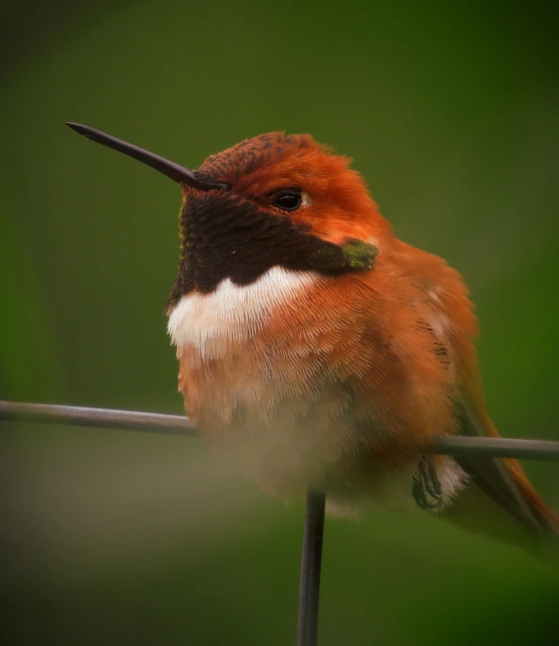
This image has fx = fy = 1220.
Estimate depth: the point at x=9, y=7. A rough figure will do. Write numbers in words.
twelve centimetres
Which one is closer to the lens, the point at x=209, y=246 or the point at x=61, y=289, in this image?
the point at x=209, y=246
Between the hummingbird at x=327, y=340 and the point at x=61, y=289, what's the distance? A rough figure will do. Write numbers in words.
four centimetres
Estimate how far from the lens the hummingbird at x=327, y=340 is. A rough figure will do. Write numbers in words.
eleven centimetres
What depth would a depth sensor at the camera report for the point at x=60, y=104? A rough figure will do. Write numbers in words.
fourteen centimetres
